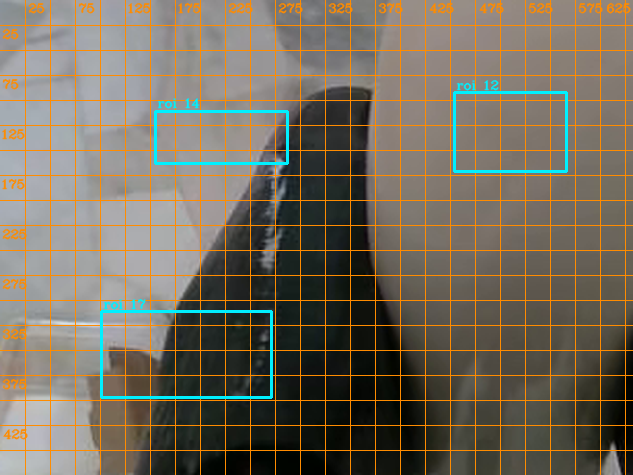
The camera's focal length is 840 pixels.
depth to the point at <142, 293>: 931 millimeters.
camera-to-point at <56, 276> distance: 940 millimeters.
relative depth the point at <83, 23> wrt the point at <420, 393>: 1171 millimeters.
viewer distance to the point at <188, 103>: 1136 millimeters.
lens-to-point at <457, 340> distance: 65 millimeters.
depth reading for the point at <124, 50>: 1205 millimeters.
